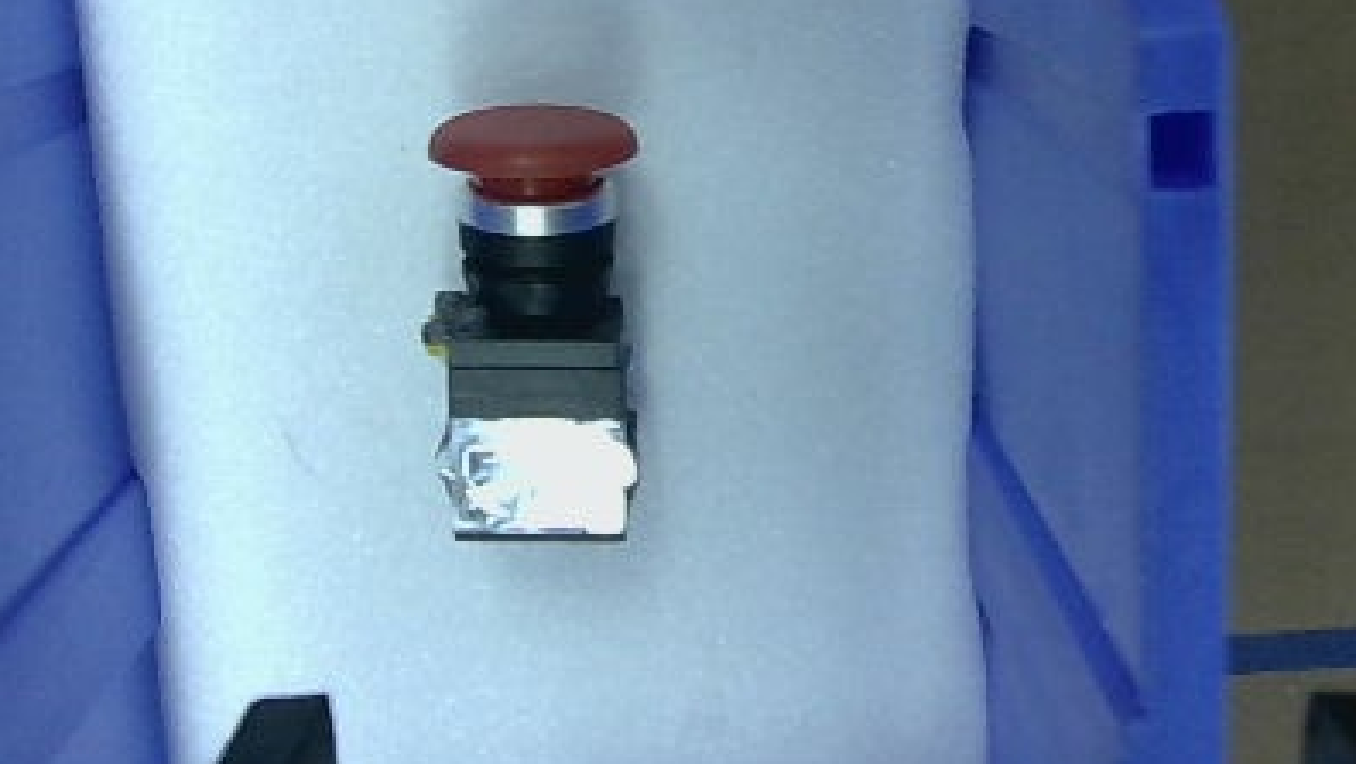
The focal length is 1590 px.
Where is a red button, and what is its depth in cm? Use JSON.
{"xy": [532, 152], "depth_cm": 27.5}
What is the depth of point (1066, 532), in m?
0.26
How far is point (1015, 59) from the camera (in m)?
0.27
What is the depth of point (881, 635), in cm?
32.9
